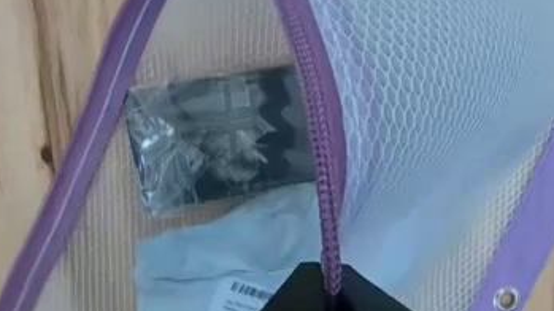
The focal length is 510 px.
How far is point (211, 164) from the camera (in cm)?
24.4
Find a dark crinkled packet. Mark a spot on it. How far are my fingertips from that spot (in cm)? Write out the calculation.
Where the fingertips would meet: at (329, 288), depth ~ 10.9 cm
Dark crinkled packet: at (218, 145), depth ~ 24.3 cm
Forward = object depth - fingertip depth = 24.3 - 10.9 = 13.4 cm
Right of the fingertips ~ -3.9 cm
Down from the fingertips ~ -4.5 cm
Total distance = sqrt(forward**2 + right**2 + down**2) = sqrt(13.4**2 + (-3.9)**2 + (-4.5)**2) = 14.7 cm
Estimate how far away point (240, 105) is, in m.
0.241
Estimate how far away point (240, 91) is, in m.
0.241
